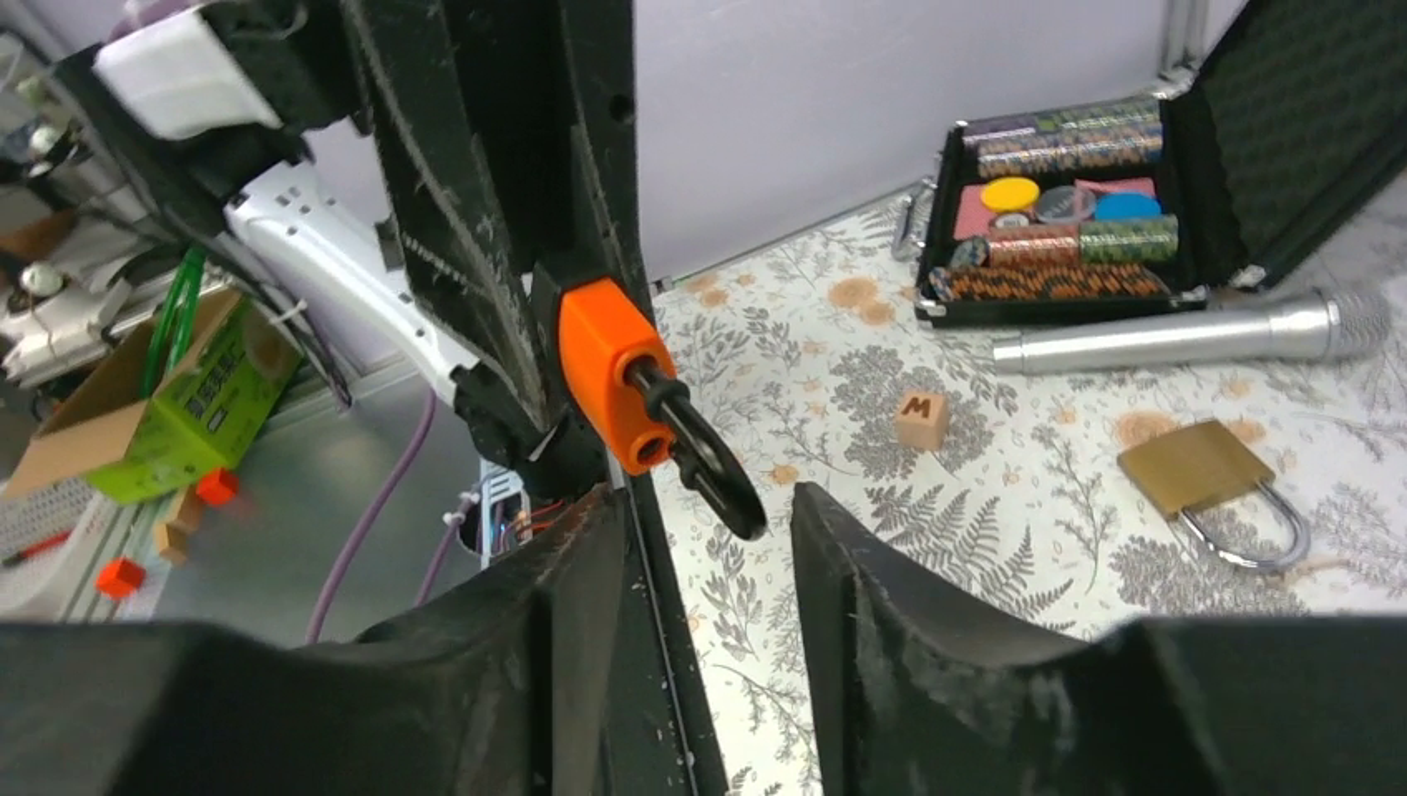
What's the camera's distance to the small brass padlock @ (1193,468)?
Answer:
43.3 centimetres.
width check, the small brass padlock @ (1193,468) vs 2 centimetres: is it wider
Answer:
Yes.
